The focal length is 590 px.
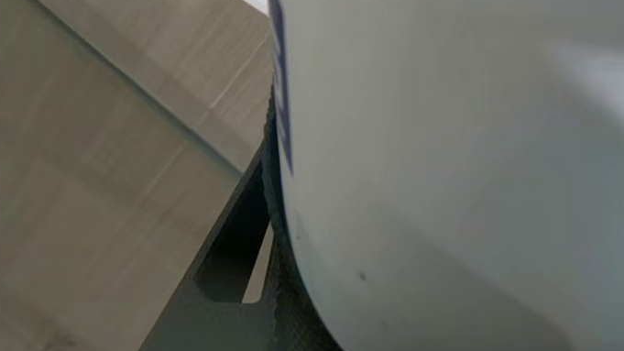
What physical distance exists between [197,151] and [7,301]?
0.566 m

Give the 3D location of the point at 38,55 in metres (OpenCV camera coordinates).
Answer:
(-0.310, -0.138, 0.702)

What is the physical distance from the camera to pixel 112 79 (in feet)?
2.287

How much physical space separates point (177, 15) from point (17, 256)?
56.4 centimetres

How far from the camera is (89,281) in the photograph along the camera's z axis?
960 mm

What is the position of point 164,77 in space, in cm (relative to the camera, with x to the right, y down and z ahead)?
(-16.1, -10.8, 66.6)

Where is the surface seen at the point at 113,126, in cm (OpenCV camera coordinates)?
(-24.0, -6.0, 74.5)

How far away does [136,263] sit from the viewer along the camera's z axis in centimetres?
89.8

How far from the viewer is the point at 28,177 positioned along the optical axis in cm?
84.8

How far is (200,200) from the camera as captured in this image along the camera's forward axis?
2.565 ft

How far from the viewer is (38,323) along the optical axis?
1.078m

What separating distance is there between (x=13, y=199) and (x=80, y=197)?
0.118m

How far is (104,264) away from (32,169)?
180 mm

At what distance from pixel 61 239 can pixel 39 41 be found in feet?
1.112

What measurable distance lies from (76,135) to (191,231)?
0.190 metres

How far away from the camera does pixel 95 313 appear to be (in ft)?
3.306

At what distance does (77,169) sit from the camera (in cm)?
81.0

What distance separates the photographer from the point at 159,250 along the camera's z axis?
0.865m
